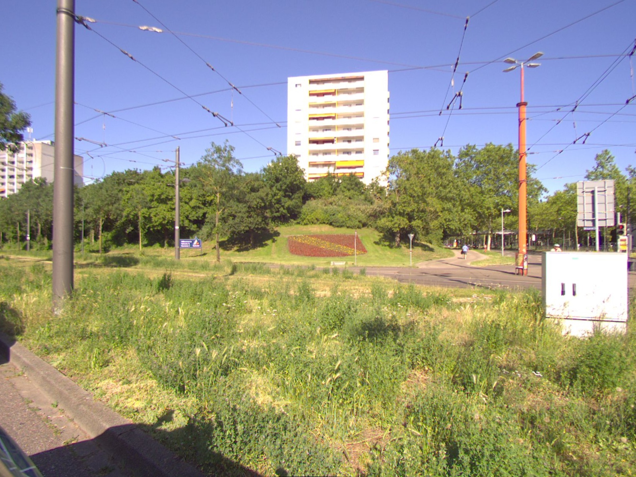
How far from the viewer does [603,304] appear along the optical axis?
21.1 ft

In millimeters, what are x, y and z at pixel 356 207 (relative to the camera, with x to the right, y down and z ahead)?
(5477, -4332, 56413)

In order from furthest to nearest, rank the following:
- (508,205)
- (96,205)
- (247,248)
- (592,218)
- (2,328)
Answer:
(508,205) > (247,248) > (96,205) > (592,218) > (2,328)

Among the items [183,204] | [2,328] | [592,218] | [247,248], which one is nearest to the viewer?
[2,328]

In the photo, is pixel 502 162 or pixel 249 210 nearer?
pixel 249 210

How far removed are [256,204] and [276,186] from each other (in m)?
9.48

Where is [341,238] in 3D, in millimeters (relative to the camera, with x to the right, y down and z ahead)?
(2990, -55, 50144)

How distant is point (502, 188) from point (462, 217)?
8299 millimetres

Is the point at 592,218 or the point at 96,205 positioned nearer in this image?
the point at 592,218

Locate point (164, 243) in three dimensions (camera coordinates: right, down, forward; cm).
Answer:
(-2156, 60, 5528)

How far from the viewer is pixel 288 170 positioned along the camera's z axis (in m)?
52.4

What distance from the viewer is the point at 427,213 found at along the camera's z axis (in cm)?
4658

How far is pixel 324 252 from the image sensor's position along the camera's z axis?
44.4m

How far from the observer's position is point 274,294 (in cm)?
1058

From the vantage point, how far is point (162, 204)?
2321 inches

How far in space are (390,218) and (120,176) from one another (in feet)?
140

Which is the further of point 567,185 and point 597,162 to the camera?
point 567,185

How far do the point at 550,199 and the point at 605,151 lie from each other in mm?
24252

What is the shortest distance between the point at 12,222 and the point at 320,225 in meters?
52.5

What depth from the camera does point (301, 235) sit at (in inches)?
2015

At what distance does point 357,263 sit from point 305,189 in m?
21.6

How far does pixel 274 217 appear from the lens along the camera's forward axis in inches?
2146

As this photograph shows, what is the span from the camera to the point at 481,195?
236 feet
